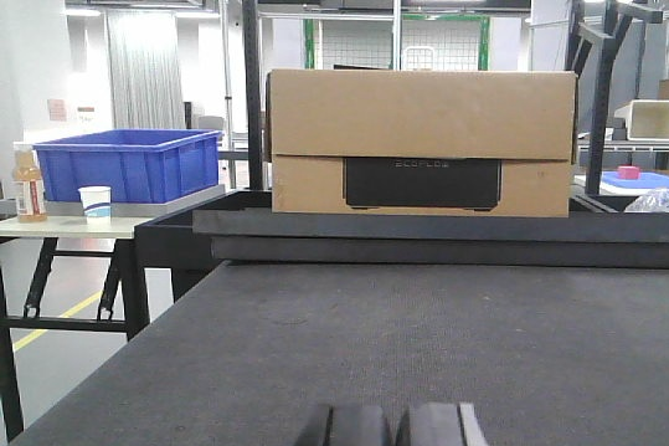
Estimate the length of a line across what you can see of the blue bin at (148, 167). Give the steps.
Real size ≈ 46.9 cm
Edges: (40, 167), (217, 167)
Apparent size = 217 − 40 = 177 px
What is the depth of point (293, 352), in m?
0.62
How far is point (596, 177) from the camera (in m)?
1.89
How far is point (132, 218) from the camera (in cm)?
146.2
